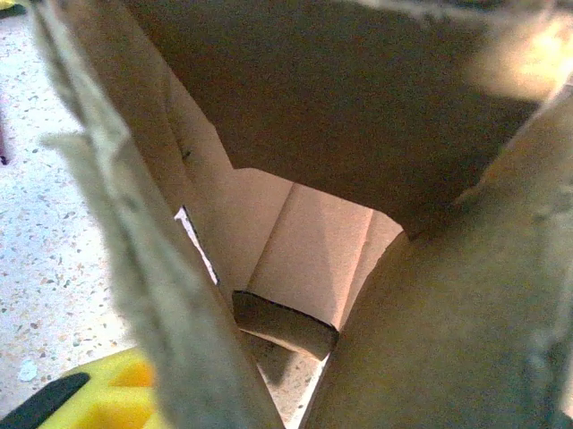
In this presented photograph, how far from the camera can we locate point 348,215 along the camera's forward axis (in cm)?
19.9

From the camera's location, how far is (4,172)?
0.643 ft

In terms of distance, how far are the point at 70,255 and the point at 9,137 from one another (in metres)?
0.092

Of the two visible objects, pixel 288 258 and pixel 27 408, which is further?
pixel 288 258

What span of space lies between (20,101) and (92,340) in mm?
165

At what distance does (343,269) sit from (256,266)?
0.151ft

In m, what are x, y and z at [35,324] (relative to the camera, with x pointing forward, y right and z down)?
(0.161, -0.117, 0.052)

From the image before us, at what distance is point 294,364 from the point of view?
164 millimetres

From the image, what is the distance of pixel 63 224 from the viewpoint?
185 mm

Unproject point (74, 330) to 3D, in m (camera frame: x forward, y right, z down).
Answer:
(0.162, -0.099, 0.055)

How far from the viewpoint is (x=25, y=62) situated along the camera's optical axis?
236 millimetres

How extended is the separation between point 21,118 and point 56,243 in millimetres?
94

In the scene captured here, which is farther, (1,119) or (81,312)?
(1,119)

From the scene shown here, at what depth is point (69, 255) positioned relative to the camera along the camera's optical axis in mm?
178

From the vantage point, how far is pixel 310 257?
187mm

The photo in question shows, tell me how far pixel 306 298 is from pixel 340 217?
1.97 inches

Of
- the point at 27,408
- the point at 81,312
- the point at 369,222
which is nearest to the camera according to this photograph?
the point at 27,408

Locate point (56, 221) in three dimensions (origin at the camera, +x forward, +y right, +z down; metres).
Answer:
(0.185, -0.123, 0.004)

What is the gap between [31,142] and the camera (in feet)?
0.679

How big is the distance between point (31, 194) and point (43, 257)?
0.134 ft

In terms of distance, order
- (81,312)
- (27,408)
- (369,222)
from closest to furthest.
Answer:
1. (27,408)
2. (81,312)
3. (369,222)

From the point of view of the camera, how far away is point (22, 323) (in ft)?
0.527

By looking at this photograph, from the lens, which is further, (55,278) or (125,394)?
(55,278)
